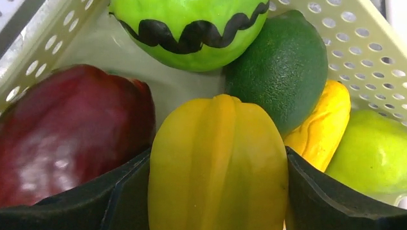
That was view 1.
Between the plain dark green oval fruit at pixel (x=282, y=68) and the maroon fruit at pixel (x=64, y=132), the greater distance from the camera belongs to the plain dark green oval fruit.
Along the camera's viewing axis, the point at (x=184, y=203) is 0.101 m out.
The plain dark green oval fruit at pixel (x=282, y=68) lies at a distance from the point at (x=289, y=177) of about 0.069 m.
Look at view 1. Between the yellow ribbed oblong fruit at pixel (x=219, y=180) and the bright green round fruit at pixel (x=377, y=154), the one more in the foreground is the yellow ribbed oblong fruit.
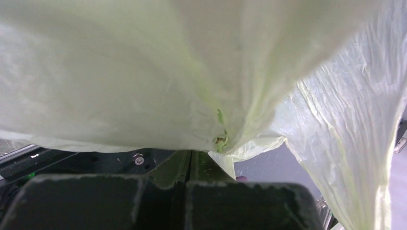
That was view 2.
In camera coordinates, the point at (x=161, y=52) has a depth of 0.172 m.
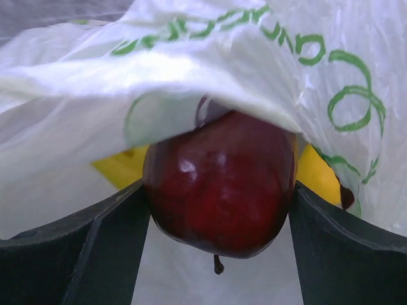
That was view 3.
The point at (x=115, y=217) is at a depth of 0.104 m.
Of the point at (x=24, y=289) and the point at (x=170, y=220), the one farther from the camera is the point at (x=170, y=220).
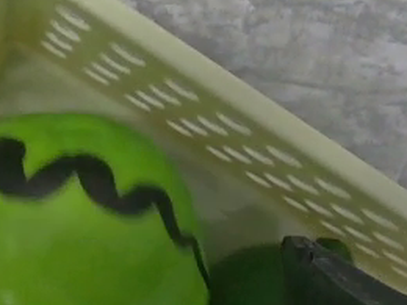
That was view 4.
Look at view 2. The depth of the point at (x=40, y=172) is 0.179 m.
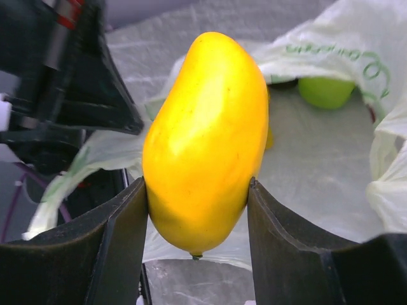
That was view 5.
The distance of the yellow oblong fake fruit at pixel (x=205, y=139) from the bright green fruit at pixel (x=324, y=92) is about 0.279 m.
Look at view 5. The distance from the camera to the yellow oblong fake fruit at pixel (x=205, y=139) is 0.125 m.
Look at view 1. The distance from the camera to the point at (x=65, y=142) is 0.121 m.
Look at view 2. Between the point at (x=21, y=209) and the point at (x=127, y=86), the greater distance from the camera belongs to the point at (x=127, y=86).
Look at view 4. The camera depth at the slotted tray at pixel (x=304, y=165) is 0.168 m.
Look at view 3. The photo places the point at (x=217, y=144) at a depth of 0.109 m.
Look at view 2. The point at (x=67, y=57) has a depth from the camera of 0.172 m.
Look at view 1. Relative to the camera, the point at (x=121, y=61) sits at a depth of 0.184 m.
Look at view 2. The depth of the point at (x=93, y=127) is 0.195 m.
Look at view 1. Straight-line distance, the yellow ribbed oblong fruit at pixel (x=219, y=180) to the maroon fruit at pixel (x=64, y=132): 0.069 m.
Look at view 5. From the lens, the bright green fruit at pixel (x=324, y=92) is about 0.346 m away.
